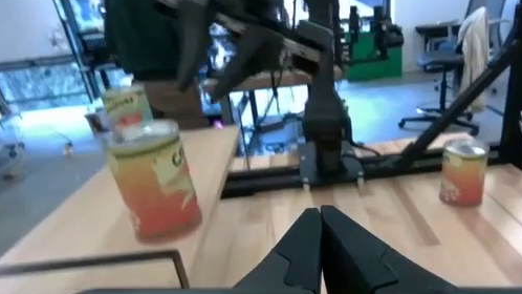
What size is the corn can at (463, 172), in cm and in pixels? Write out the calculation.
Real span ≈ 11.0 cm
Edges: (461, 206), (466, 139)
Apparent span = sqrt((466 - 461)^2 + (206 - 139)^2) = 67 px
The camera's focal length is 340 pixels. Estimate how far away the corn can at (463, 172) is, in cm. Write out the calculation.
Distance = focal length * real span / apparent span = 340 * 11.0 / 67 = 55.8 cm
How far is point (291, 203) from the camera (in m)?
0.637
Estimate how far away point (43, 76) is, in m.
4.034
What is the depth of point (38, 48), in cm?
390.5
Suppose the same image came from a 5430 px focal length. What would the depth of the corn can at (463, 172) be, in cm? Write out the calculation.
Distance = focal length * real span / apparent span = 5430 * 11.0 / 67 = 891.5 cm
